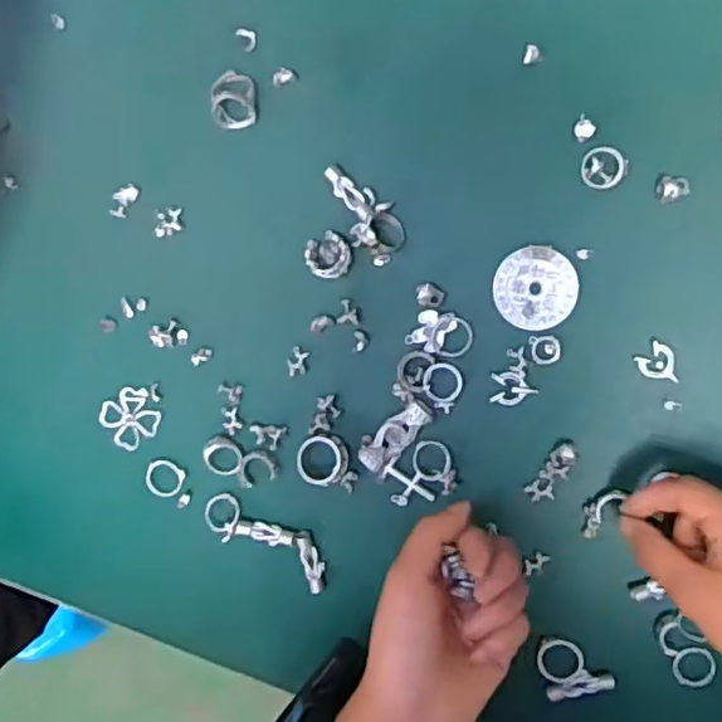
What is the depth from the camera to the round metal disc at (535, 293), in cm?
39.5
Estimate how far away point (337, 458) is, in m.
0.408
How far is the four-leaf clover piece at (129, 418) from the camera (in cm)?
44.5
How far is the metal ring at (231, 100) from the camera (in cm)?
40.1
